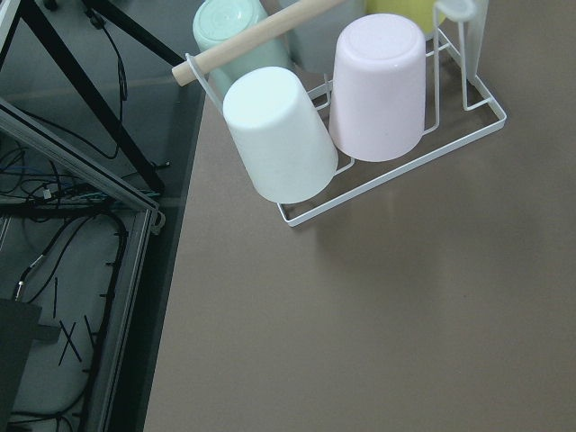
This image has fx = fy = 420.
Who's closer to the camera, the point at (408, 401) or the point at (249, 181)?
The point at (408, 401) is in front.

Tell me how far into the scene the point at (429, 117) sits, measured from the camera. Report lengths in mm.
About 414 millimeters.

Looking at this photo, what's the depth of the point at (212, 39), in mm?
306 millimeters or so.

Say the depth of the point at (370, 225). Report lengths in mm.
It's about 395 millimeters away.

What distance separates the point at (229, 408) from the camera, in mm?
It's 371 millimeters away.

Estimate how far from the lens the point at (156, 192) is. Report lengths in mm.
It's about 1510 millimeters away.

